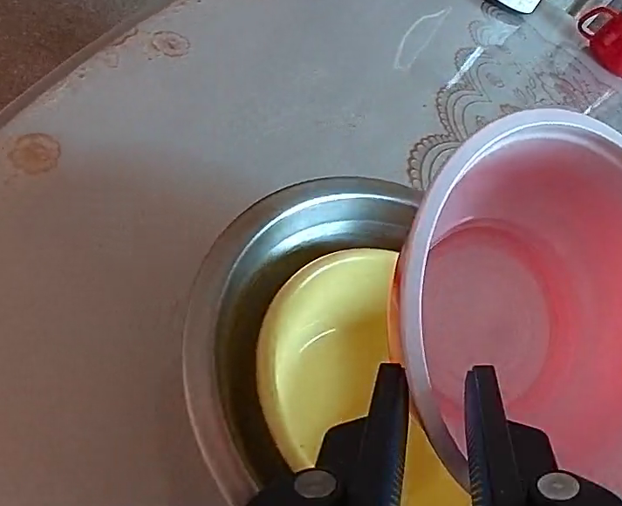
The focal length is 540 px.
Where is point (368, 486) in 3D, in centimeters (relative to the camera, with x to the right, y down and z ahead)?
(0.8, 3.7, 8.0)

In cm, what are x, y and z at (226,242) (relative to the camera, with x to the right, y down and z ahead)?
(-2.9, -0.4, 17.9)

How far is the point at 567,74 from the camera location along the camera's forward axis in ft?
1.84

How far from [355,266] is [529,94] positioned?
14.51 inches

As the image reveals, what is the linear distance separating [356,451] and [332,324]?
0.13 meters

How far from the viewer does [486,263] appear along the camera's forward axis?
17.1cm

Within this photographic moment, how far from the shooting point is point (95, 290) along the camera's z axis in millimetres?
207

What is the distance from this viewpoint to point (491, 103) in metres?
0.43

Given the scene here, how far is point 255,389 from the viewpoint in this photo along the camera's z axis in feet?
0.55

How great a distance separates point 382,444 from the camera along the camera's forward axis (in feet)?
0.29

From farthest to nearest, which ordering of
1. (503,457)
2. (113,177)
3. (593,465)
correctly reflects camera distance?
(113,177), (593,465), (503,457)

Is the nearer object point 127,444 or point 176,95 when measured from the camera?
point 127,444

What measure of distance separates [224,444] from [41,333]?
0.10 metres

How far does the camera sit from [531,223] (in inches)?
6.66

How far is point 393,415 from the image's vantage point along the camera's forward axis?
0.320ft

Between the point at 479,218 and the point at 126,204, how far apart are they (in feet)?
0.51

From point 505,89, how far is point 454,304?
36.5 cm

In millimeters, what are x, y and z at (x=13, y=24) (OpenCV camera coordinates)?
(-935, -651, 1329)

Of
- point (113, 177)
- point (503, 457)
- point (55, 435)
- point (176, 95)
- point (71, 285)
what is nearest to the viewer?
point (503, 457)

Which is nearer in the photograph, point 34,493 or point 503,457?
point 503,457

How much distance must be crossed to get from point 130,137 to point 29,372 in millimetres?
128

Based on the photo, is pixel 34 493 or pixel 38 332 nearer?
pixel 34 493

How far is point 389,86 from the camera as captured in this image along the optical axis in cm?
37.5
